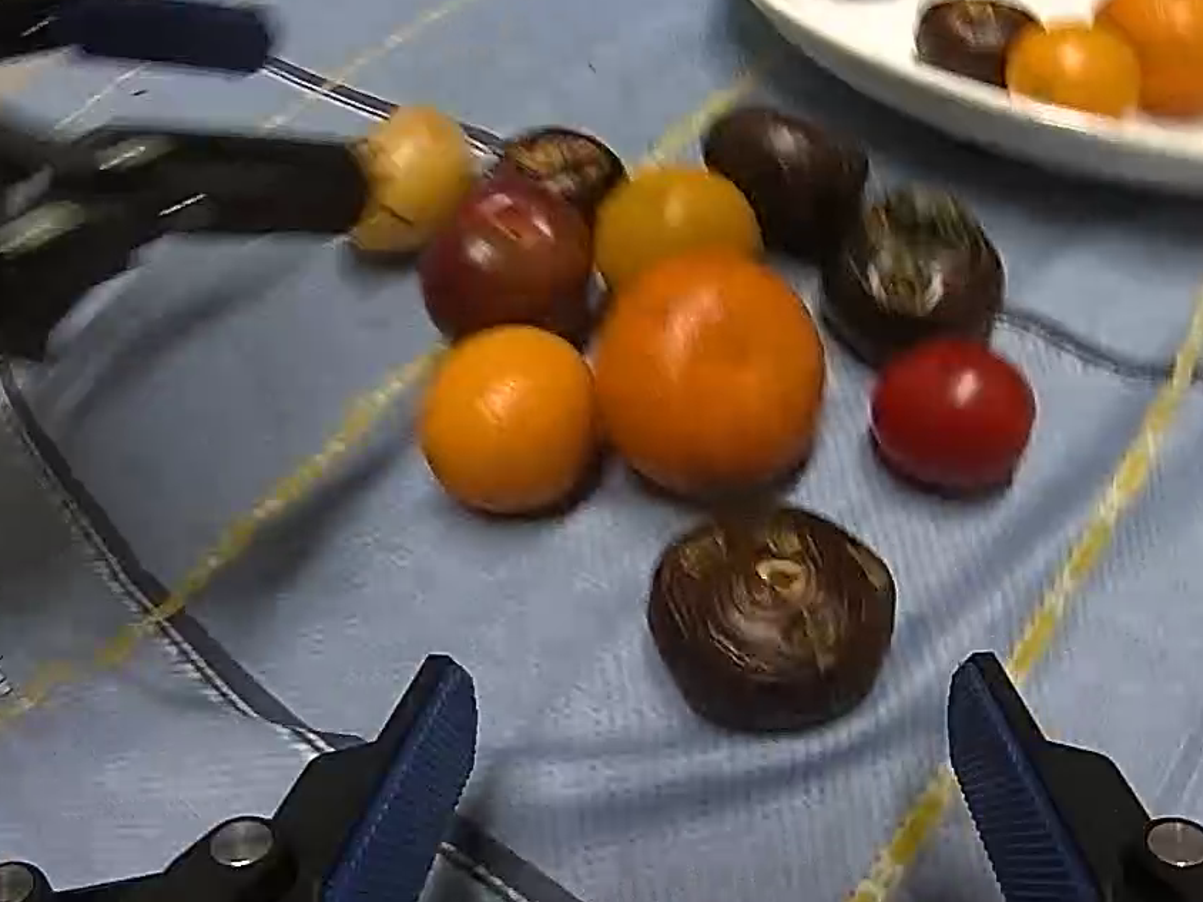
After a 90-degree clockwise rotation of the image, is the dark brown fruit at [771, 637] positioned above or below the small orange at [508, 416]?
Below.
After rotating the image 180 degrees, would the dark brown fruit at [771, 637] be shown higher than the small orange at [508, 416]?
Yes.
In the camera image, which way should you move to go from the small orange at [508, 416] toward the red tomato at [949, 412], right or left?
Right.
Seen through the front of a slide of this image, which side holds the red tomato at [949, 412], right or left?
Right.
